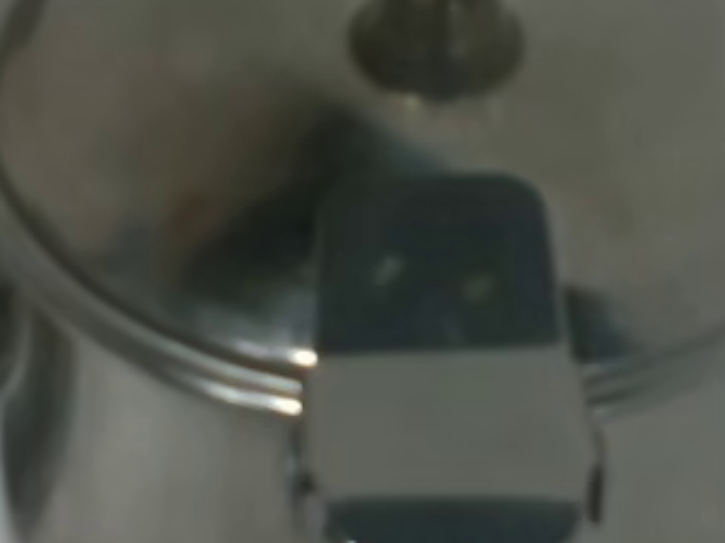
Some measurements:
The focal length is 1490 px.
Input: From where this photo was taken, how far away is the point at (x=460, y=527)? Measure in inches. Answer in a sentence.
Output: Seen from the camera, the point at (x=460, y=527) lies at a depth of 3.4 inches.
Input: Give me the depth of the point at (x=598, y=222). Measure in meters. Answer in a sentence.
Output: The distance from the camera to the point at (x=598, y=222) is 0.128 meters.
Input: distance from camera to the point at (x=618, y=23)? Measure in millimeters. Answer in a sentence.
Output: Seen from the camera, the point at (x=618, y=23) lies at a depth of 141 millimeters.
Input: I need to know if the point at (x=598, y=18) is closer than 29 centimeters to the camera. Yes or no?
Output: Yes
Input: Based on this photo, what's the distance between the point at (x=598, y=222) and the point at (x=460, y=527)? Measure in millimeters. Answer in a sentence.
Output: A straight line from the point at (x=598, y=222) to the point at (x=460, y=527) would be 48 millimeters long.
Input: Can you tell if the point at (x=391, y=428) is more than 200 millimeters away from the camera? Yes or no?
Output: No
